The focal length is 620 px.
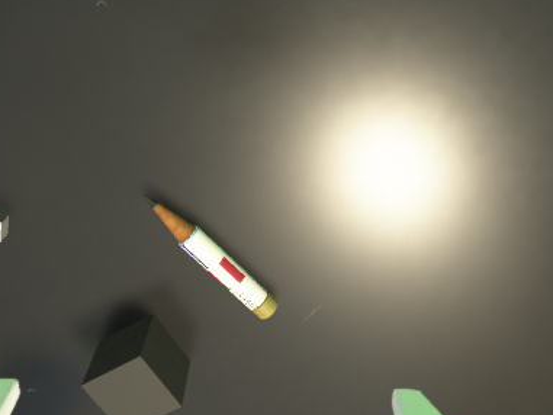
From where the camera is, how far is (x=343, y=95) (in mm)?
296

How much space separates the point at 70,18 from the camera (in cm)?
28.1

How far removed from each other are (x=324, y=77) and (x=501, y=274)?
0.483ft

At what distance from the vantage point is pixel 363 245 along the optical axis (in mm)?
330

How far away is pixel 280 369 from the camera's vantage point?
14.34 inches

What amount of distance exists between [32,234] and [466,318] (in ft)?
0.797

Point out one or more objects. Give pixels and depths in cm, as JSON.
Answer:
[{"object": "cube", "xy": [138, 375], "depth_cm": 31.8}, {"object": "marker", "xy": [216, 263], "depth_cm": 31.9}]

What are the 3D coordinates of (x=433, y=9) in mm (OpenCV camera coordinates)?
(71, -90, 280)

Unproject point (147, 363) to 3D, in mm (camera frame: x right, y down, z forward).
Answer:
(-66, 80, 316)

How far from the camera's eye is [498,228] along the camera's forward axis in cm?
32.7

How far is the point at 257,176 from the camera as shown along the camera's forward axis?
0.314 metres

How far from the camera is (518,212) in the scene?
1.059 feet

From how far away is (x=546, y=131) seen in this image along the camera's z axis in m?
0.305
